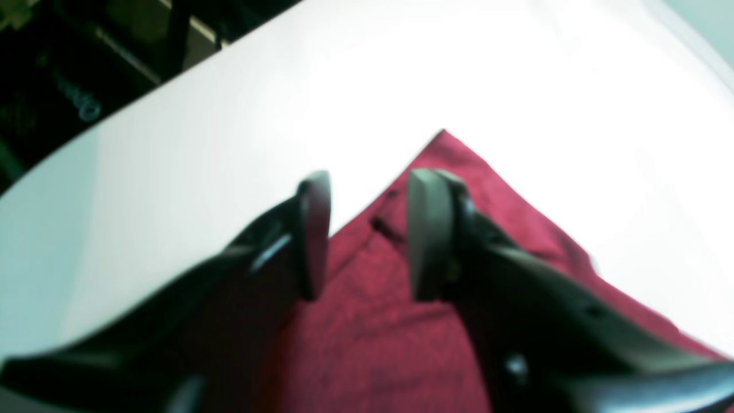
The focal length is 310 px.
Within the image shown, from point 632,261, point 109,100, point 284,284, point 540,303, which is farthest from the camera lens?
point 109,100

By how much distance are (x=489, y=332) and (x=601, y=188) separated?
24.9 centimetres

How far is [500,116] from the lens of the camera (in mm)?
269

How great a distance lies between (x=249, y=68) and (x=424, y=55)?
15.0 centimetres

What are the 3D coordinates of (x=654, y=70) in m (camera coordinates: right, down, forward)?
(0.309, -0.154, 0.337)

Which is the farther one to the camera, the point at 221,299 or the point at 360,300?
the point at 360,300

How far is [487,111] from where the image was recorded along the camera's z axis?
26.8 centimetres

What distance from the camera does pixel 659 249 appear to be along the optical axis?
245 millimetres

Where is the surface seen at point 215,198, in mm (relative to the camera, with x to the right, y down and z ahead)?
(-100, -7, 197)

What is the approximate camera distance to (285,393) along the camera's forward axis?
0.16 metres

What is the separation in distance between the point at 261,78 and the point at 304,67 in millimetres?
36

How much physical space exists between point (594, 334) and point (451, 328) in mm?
151

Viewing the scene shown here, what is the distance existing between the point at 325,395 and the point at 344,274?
0.215ft

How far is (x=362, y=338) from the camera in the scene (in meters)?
0.18

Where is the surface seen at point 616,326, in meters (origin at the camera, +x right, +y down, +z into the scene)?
(0.041, 0.020, 0.052)

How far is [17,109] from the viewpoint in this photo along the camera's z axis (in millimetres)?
608

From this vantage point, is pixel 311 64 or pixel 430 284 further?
pixel 311 64

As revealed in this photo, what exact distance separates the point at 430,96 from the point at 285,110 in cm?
12.0

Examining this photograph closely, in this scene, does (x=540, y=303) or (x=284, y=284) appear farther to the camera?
(x=284, y=284)

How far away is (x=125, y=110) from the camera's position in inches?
8.24

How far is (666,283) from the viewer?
235 millimetres

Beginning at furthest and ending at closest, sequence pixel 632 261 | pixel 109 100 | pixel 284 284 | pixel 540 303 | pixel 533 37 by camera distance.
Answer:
pixel 109 100 → pixel 533 37 → pixel 632 261 → pixel 284 284 → pixel 540 303

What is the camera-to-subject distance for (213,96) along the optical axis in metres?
0.23
